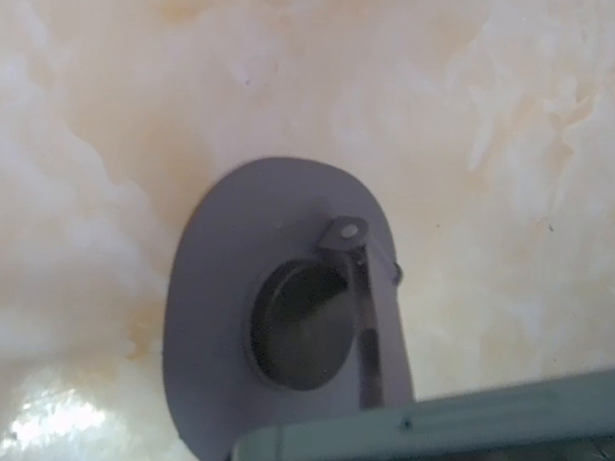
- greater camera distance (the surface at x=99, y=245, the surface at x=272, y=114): the surface at x=272, y=114
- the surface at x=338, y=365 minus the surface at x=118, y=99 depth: 4.9cm
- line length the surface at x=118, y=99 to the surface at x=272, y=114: 4.7cm
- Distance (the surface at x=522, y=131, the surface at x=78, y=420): 18.4cm
